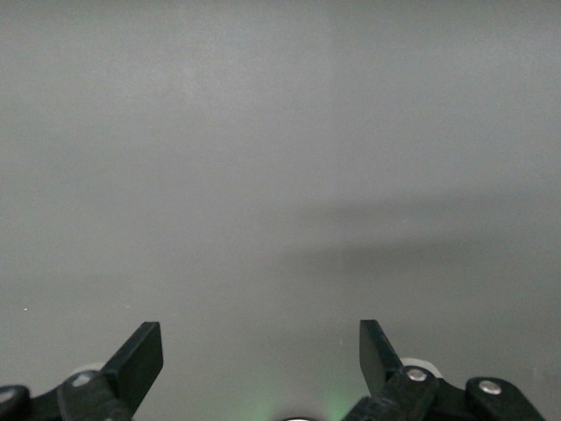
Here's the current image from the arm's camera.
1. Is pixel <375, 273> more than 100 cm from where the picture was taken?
No.
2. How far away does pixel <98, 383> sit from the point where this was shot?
0.104 m.
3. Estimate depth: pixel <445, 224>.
0.556 m.
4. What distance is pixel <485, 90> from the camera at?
0.503 m.
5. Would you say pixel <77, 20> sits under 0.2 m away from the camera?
No.
